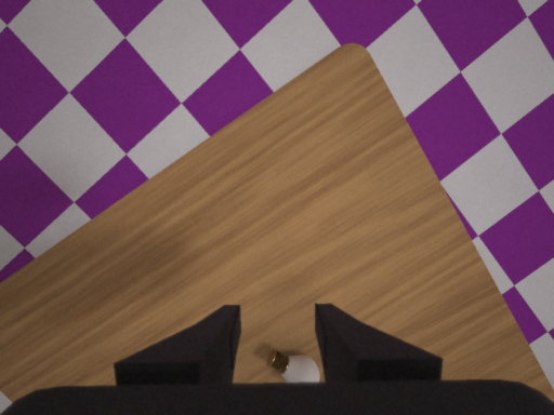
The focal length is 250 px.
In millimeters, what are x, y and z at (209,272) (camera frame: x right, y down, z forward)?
(-56, 55, 207)

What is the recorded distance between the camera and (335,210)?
0.656 feet

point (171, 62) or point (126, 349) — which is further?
point (126, 349)

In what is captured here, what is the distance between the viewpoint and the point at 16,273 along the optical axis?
20.5 centimetres

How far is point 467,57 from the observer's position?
18.5 cm

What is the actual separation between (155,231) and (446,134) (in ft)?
0.797

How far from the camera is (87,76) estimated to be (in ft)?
0.600

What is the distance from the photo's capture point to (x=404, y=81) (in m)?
0.187

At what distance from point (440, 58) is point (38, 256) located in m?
0.351

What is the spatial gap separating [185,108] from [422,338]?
0.277m

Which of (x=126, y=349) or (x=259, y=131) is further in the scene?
(x=126, y=349)

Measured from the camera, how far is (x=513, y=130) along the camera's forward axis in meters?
0.194

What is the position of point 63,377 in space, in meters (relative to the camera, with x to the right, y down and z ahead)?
(-0.190, 0.151, 0.221)

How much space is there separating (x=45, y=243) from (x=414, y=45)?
0.327 meters

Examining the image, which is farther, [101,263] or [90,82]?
[101,263]

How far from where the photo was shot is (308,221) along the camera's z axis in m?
0.201

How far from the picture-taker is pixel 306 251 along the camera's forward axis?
0.673 feet
